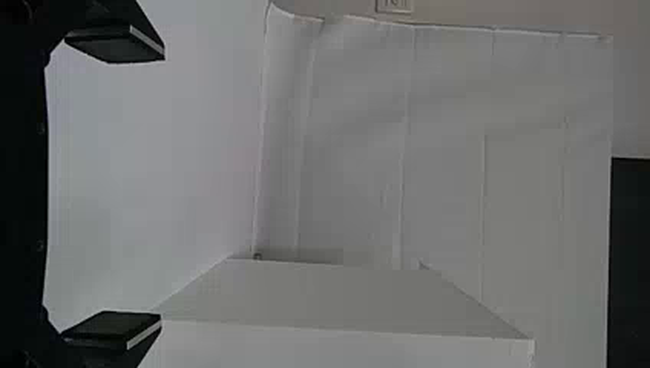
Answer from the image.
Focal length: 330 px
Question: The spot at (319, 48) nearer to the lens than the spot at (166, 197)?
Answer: no

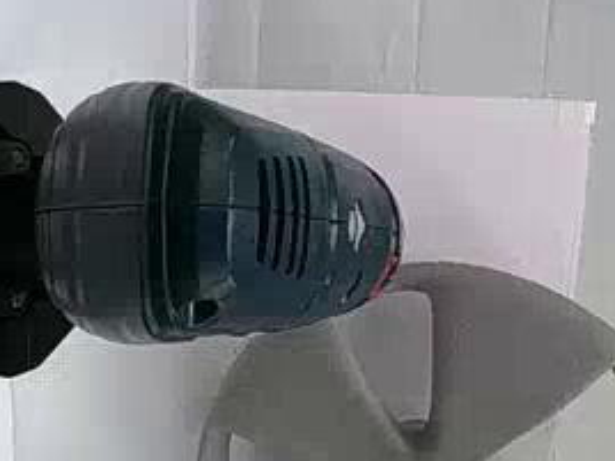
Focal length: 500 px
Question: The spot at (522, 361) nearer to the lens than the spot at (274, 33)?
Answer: yes

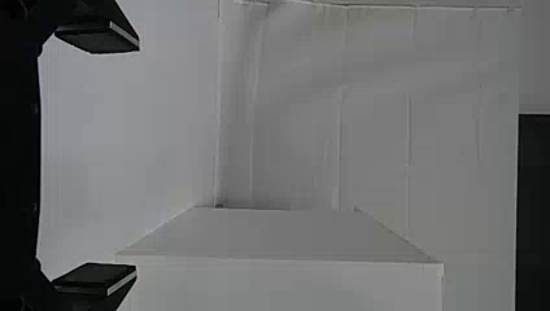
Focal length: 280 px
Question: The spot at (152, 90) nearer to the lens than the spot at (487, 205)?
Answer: yes

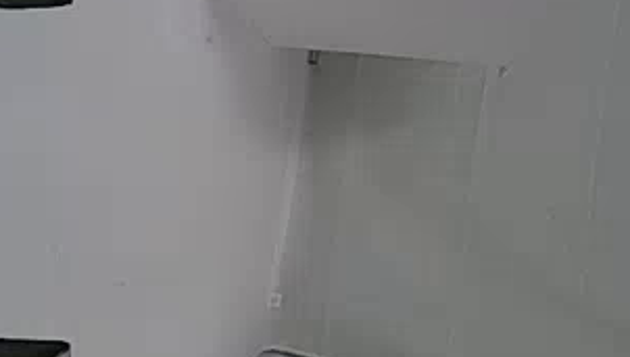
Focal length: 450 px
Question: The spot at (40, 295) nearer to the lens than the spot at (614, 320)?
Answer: yes

